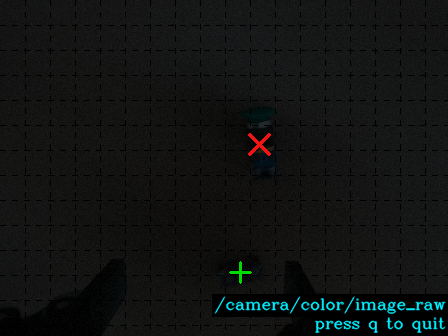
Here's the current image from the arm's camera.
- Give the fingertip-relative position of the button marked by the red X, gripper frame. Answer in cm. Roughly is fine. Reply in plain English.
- 5 centimetres to the right, 7 centimetres up and 15 centimetres forward to reach the button marked by the red X.
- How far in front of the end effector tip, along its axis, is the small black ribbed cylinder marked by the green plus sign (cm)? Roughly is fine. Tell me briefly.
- 19 centimetres forward.
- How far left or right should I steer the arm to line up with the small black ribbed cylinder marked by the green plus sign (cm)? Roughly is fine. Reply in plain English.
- Roughly 3 centimetres to the right for the small black ribbed cylinder marked by the green plus sign.
